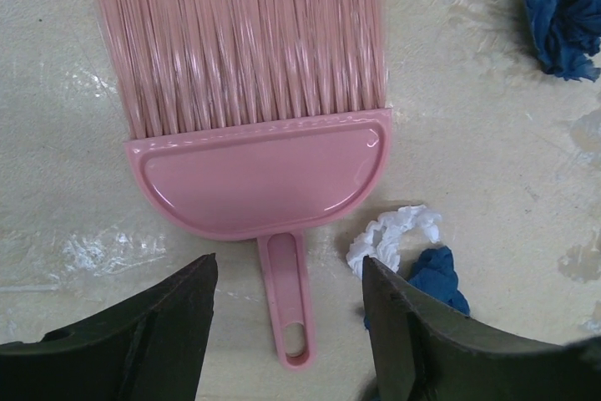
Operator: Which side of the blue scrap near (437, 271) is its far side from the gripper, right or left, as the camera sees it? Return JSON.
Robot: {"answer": "right"}
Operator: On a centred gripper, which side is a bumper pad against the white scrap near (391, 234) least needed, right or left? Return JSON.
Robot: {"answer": "left"}
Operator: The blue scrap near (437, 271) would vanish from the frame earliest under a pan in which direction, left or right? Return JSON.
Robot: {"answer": "left"}
